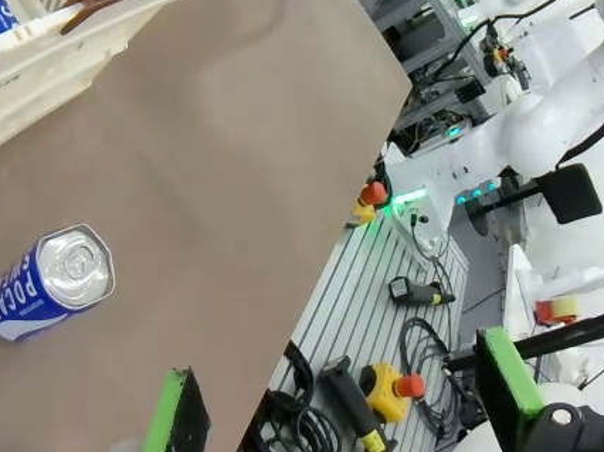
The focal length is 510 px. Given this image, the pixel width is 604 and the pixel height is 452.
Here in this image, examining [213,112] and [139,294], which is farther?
[213,112]

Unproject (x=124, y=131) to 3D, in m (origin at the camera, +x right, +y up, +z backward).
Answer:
(-0.187, 0.099, -0.508)

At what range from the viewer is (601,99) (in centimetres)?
82.1

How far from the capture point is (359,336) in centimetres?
90.3

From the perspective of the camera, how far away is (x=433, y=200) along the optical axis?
112.1 centimetres

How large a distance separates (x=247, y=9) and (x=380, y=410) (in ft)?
2.28

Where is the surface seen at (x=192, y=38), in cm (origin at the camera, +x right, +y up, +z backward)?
(-14.8, 24.8, -64.0)

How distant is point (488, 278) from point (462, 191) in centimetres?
289.2

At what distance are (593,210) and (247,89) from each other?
3295mm

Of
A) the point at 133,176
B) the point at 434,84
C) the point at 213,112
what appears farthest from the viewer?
the point at 434,84

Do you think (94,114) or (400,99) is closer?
(94,114)

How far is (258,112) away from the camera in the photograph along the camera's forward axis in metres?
0.70

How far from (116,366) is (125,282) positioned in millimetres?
79

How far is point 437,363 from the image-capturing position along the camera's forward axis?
3.514ft

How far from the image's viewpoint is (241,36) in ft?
2.40

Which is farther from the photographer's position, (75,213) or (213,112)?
(213,112)

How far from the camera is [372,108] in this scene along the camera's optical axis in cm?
99.0

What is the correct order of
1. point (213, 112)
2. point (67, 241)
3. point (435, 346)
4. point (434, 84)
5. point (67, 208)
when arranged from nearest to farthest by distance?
point (67, 241) → point (67, 208) → point (213, 112) → point (435, 346) → point (434, 84)

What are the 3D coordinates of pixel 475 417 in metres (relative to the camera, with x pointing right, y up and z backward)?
(0.383, -0.428, -1.040)

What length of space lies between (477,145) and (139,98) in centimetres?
76.5

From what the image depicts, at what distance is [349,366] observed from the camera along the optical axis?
856 mm

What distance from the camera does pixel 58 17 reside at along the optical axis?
247mm

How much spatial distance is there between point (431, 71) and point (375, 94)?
8.172 ft
